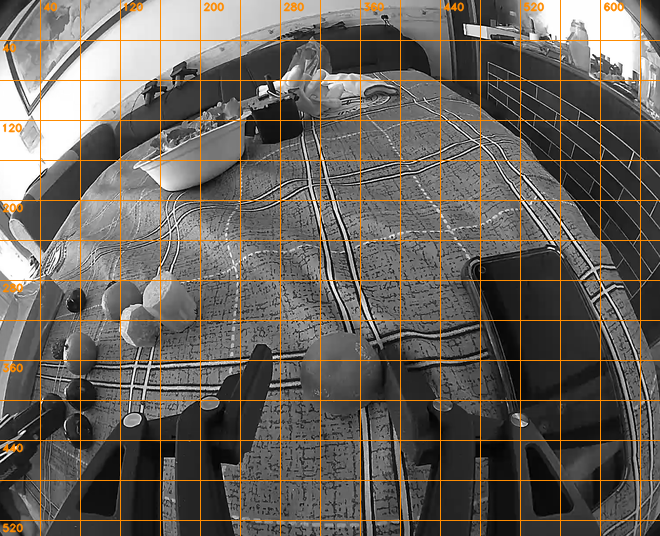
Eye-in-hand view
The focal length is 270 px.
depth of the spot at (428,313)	13.2cm
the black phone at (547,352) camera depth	9.5cm
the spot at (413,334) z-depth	11.7cm
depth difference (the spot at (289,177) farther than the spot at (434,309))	10.2cm
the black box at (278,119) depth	28.9cm
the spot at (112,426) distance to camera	11.9cm
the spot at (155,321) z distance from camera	16.2cm
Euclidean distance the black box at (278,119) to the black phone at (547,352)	33.7cm
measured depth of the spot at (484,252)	14.6cm
